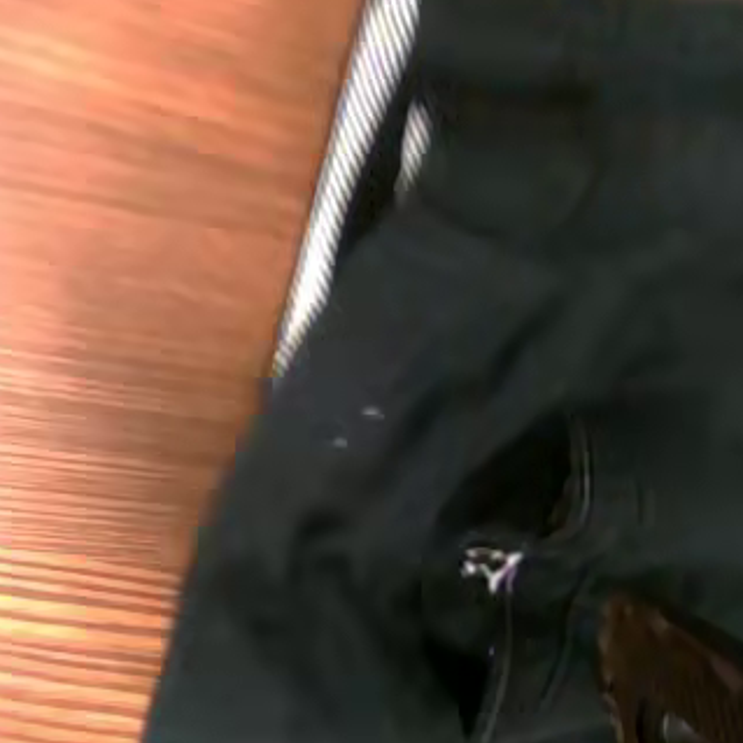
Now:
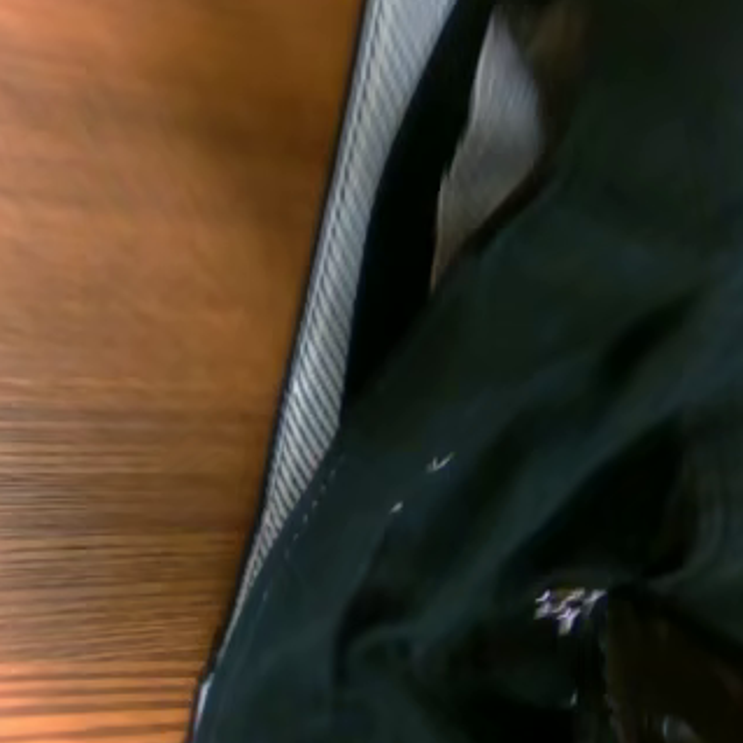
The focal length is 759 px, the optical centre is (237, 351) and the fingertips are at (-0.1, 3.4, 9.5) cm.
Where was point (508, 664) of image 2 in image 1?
[441, 611]
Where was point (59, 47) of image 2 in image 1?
[146, 97]
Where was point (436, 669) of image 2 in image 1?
[378, 601]
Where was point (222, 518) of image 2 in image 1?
[219, 456]
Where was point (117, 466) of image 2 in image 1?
[142, 404]
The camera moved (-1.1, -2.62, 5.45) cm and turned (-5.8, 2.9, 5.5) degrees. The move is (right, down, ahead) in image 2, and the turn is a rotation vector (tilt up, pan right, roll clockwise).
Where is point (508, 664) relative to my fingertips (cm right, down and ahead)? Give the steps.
In image 1: (441, 611)
Lens distortion: small
Corrected for the turn = (441, 611) rotated by (5.8, -2.9, -5.5) degrees = (415, 507)
Disparity in y = 507 - 664 = -157 px
Pixels from centre = 507 - 351 = 156 px
Depth = (focal length · move down - pixels from centre · move ahead) / disparity = (759 · (-2.62) - 156 · 5.45) / (-157) = (-1988.58 - 850.2) / (-157) = -2838.78 / (-157) = 18.1 cm
Right of the camera = (x - centre x) · depth / focal length = (508 - 237) · 18.1 / 759 = 6.5 cm
Down from the camera = (y - centre y) · depth / focal length = (664 - 351) · 18.1 / 759 = 7.5 cm
From the fingertips = (right, down, depth) - fingertips = (6.5, 7.5, 18.1) - (-0.1, 3.4, 9.5) = (6.6, 4.1, 8.6) cm
Between the fingers? no
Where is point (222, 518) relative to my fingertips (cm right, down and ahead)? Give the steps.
In image 1: (219, 456)
Lens distortion: small
Corrected for the turn = (219, 456) rotated by (5.8, -2.9, -5.5) degrees = (187, 382)
Disparity in y = 382 - 518 = -136 px
Pixels from centre = 382 - 351 = 31 px
Depth = (focal length · move down - pixels from centre · move ahead) / disparity = (759 · (-2.62) - 31 · 5.45) / (-136) = (-1988.58 - 168.95) / (-136) = -2157.53 / (-136) = 15.9 cm
Right of the camera = (x - centre x) · depth / focal length = (222 - 237) · 15.9 / 759 = -0.3 cm
Down from the camera = (y - centre y) · depth / focal length = (518 - 351) · 15.9 / 759 = 3.5 cm
From the fingertips = (right, down, depth) - fingertips = (-0.3, 3.5, 15.9) - (-0.1, 3.4, 9.5) = (-0.2, 0.1, 6.4) cm
Between the fingers? no
